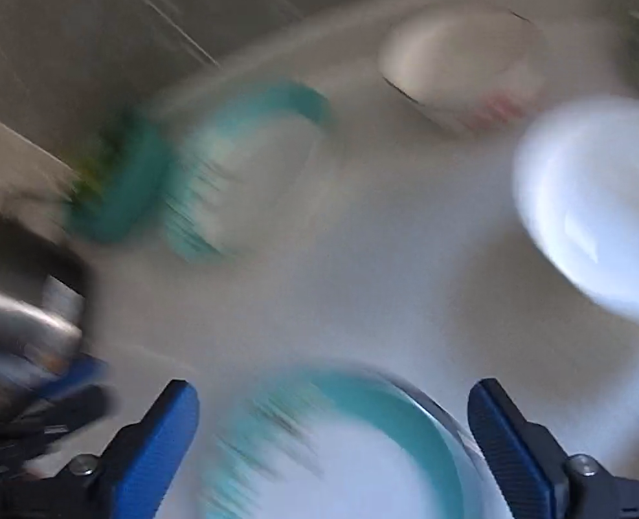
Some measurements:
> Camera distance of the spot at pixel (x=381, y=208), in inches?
Estimated at 10.7 in.
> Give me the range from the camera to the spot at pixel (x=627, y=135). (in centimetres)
That's 15.4 cm.
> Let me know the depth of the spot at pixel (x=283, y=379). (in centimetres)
25.2 cm or so.
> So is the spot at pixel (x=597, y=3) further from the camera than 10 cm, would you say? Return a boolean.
True
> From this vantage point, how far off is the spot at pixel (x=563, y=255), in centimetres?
It's about 15.8 cm away.
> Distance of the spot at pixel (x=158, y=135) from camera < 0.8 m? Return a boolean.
True
